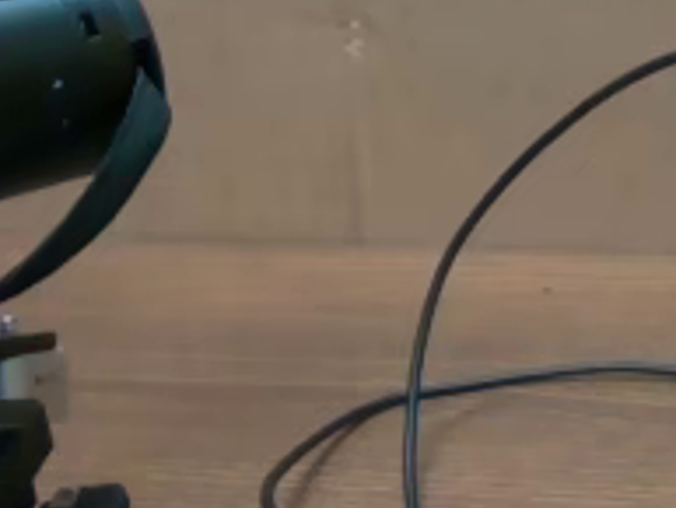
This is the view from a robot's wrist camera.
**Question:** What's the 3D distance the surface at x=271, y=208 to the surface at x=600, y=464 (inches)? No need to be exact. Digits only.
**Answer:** 12

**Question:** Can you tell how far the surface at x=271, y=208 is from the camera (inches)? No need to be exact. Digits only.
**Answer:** 26

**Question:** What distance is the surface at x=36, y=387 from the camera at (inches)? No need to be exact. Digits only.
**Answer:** 14

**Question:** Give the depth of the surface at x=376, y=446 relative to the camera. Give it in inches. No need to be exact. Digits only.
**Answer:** 18

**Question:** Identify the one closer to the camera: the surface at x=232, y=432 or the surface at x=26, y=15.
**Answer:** surface at x=26, y=15

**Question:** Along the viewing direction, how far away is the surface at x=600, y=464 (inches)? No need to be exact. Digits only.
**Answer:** 17

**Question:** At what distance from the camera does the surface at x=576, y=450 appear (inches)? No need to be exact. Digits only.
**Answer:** 17

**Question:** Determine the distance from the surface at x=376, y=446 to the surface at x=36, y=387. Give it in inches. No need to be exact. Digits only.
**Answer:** 6

